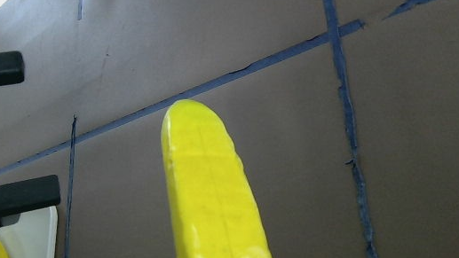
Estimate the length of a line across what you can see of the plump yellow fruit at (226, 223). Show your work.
Actual size ≈ 2.8 cm
Edge pixels: (174, 235), (259, 216)
Size in the image = √((259 - 174)² + (235 - 216)²) = 87 px
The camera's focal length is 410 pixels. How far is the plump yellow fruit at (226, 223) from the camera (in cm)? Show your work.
Depth = focal length · actual size / size in the image = 410 · 2.8 / 87 = 13.2 cm
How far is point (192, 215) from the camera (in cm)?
13.2
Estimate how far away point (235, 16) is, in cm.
43.3
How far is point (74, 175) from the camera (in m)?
0.58
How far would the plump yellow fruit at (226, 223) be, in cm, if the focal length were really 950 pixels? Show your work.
Depth = focal length · actual size / size in the image = 950 · 2.8 / 87 = 30.6 cm
